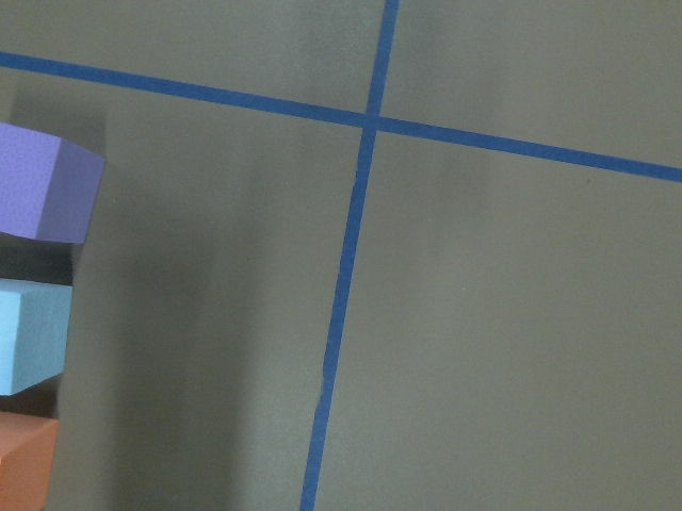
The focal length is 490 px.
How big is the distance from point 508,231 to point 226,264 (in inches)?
7.97

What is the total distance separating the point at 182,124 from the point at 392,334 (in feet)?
0.684

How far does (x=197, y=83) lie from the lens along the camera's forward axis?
0.342 metres

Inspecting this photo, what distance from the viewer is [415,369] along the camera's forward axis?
350mm

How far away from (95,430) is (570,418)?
33.6 cm

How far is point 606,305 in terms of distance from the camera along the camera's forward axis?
358 mm

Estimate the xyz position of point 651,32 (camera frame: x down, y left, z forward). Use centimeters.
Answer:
(-16.4, -22.9, 36.1)

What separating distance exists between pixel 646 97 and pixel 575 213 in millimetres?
101

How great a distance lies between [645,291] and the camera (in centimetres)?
36.0

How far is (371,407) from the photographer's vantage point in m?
0.348

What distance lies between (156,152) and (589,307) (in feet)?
1.077

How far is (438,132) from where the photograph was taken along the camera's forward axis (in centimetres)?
35.1

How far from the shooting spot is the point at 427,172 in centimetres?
35.1

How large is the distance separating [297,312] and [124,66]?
0.209 metres

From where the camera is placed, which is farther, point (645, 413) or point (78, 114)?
point (645, 413)

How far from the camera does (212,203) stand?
342mm

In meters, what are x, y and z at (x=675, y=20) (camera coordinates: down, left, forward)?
(-0.173, -0.248, 0.362)

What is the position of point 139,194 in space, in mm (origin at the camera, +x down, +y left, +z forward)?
(-41, 140, 339)

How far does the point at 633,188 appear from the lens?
1.180 feet

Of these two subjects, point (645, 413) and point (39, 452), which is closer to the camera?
point (39, 452)
